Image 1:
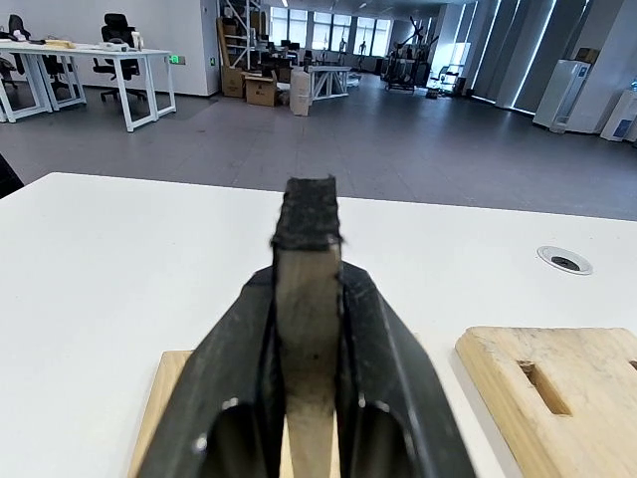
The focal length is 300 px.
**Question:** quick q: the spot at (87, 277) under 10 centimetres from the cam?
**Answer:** nope

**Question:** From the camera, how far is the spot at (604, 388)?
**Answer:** 19.1 centimetres

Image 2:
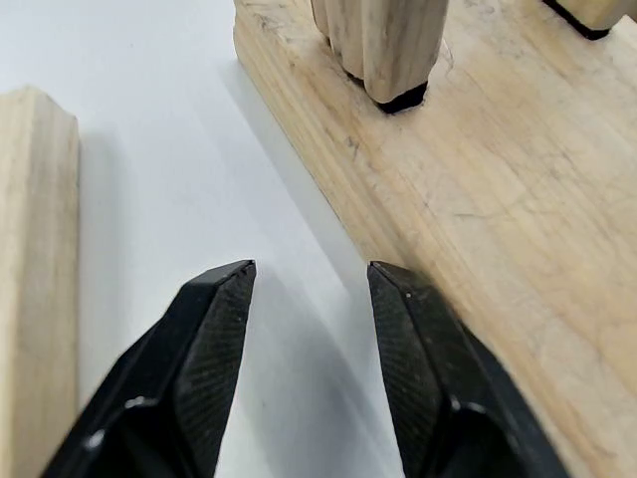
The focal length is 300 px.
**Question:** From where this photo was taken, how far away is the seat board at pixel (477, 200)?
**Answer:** 9.1 centimetres

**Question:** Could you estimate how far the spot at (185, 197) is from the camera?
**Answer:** 12.4 centimetres

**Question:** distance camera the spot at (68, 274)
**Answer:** 10.6 centimetres

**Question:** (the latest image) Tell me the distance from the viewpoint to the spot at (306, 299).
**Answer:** 11.0 centimetres

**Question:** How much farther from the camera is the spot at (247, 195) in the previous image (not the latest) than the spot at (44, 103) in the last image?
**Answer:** 31.8 centimetres

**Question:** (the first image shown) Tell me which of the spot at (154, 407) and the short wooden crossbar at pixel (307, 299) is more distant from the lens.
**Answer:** the spot at (154, 407)

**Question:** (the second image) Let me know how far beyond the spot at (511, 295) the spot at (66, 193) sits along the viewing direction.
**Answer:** 3.6 centimetres

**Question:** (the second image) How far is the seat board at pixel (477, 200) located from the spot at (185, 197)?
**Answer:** 10.8 centimetres

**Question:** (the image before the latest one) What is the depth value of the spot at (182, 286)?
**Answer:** 27.1 centimetres

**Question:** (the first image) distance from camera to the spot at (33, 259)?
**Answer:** 28.0 centimetres

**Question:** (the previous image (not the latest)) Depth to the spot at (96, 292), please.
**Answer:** 25.5 centimetres

